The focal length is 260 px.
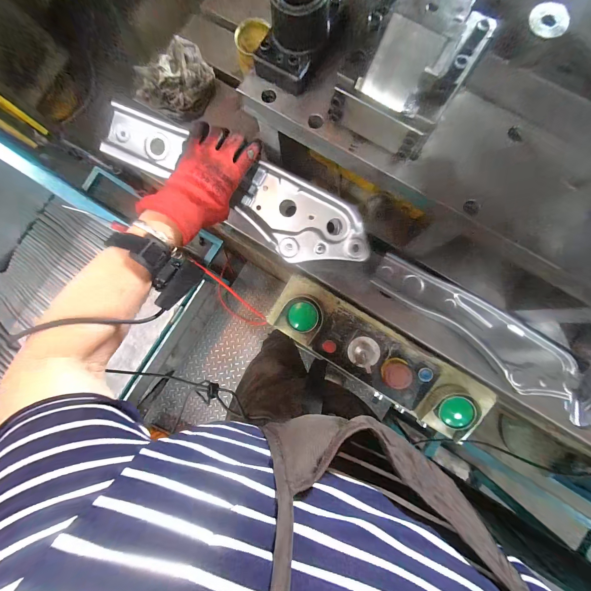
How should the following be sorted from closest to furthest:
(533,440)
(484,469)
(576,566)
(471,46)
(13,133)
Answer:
(471,46), (13,133), (576,566), (484,469), (533,440)

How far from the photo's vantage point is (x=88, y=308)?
10.82 inches

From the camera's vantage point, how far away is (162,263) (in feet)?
1.034

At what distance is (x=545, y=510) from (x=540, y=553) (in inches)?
17.54

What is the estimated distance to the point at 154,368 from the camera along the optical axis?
3.513 feet

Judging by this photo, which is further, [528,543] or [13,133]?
[528,543]

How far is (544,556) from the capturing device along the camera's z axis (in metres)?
0.775

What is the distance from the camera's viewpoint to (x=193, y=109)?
2.002 ft

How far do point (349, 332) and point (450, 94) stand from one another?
424 mm

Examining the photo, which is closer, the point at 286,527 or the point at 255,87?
the point at 286,527

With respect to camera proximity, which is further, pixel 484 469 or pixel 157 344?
pixel 484 469

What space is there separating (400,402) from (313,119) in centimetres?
57.2

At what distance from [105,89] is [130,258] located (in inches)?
102.48

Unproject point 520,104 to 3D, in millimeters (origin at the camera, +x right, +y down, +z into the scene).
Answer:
(292, -248, 341)

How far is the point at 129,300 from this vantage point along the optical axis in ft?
0.964

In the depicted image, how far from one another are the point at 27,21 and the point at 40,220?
1.653 metres

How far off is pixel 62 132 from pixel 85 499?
2.656 meters

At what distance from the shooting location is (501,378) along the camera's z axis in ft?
1.685

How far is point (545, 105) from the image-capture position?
0.331 metres

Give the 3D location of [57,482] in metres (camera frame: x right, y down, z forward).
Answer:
(-0.137, 0.108, 0.152)

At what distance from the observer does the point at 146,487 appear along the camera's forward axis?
0.543ft

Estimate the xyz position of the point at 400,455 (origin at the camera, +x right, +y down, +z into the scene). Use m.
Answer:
(0.102, 0.155, 0.255)

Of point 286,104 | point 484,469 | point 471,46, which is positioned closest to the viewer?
point 471,46
